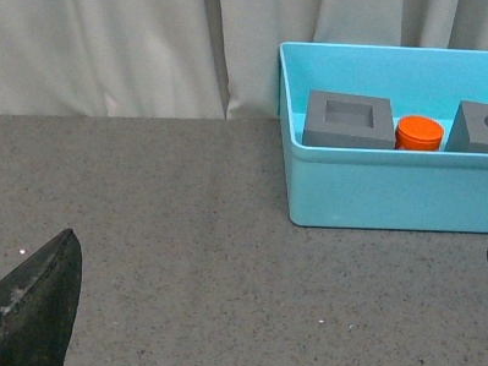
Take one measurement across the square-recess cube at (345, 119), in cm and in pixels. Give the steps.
Real span ≈ 8.9 cm
Opposite edges: (306, 117), (393, 123)
Apparent span = √((393 − 306)² + (123 − 117)²) = 87 px
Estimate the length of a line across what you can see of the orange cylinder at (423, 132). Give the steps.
Real span ≈ 4.9 cm
Opposite edges: (395, 132), (443, 132)
Apparent span = 443 − 395 = 48 px
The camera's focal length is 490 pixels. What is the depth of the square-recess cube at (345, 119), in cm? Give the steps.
Depth = focal length × real span ÷ apparent span = 490 × 8.9 ÷ 87 = 50.1 cm
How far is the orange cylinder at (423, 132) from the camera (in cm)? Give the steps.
Depth = focal length × real span ÷ apparent span = 490 × 4.9 ÷ 48 = 50.0 cm
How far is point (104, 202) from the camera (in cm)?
51.6
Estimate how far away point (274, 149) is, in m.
0.610
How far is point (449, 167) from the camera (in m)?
0.432
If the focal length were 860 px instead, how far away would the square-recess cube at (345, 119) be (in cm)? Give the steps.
Depth = focal length × real span ÷ apparent span = 860 × 8.9 ÷ 87 = 88.0 cm
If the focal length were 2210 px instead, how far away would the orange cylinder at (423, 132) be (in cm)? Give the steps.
Depth = focal length × real span ÷ apparent span = 2210 × 4.9 ÷ 48 = 225.6 cm
